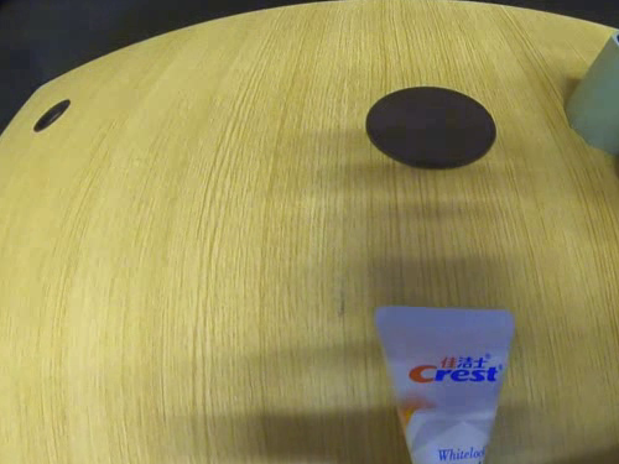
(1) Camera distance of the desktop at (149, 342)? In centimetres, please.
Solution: Approximately 22.2 cm
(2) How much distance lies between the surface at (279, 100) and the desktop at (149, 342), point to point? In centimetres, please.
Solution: Approximately 21.9 cm
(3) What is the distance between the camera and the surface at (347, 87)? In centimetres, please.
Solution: Approximately 30.3 cm
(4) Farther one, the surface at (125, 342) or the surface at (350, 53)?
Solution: The surface at (350, 53)
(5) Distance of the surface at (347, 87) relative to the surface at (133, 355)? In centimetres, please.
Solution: Approximately 26.3 cm
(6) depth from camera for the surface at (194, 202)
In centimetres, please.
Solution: Approximately 26.8 cm
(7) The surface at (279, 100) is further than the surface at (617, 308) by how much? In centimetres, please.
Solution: Approximately 13.8 cm
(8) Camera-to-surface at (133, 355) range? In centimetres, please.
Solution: Approximately 22.0 cm
